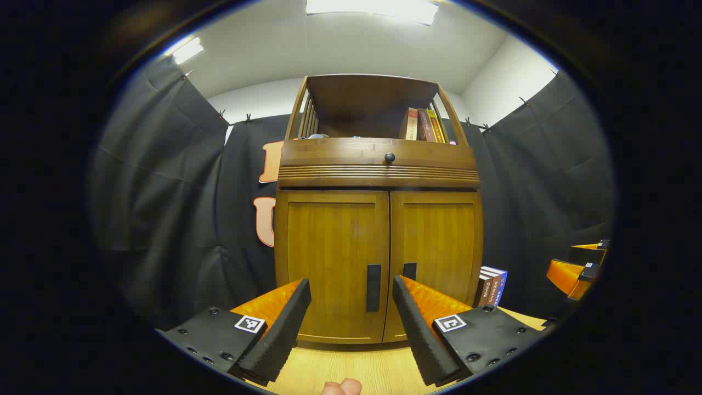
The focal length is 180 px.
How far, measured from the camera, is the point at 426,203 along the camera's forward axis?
0.419 meters

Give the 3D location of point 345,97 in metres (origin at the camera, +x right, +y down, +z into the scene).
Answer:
(-0.019, -0.556, 0.715)

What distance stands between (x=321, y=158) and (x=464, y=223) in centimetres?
43.4

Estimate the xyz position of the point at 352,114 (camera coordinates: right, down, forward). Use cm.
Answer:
(2.0, -51.4, 83.2)

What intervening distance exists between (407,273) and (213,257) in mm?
1025

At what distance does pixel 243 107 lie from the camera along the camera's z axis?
1623 mm

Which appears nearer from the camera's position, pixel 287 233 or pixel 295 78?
pixel 287 233

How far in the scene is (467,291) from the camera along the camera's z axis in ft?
1.144

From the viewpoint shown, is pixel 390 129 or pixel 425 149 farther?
pixel 390 129

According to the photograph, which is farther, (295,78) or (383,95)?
(295,78)

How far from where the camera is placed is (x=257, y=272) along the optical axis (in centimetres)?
91.6

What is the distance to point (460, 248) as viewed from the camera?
0.388 meters

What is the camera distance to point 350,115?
33.22 inches

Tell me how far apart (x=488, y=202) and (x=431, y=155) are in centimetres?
89.3

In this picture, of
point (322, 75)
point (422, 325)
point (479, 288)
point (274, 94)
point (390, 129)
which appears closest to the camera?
point (422, 325)

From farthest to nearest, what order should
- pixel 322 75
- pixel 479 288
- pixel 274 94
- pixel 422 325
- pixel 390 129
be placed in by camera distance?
pixel 274 94 > pixel 390 129 > pixel 322 75 > pixel 479 288 > pixel 422 325

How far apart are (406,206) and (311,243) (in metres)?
0.252

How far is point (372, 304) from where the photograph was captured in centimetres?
33.2

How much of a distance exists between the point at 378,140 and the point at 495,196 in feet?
3.584

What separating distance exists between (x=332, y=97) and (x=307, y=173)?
22.01 inches

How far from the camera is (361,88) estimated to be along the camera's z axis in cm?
65.1

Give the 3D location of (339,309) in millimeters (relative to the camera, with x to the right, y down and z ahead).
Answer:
(-25, 318, 365)

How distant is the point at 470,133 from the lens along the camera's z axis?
1037mm
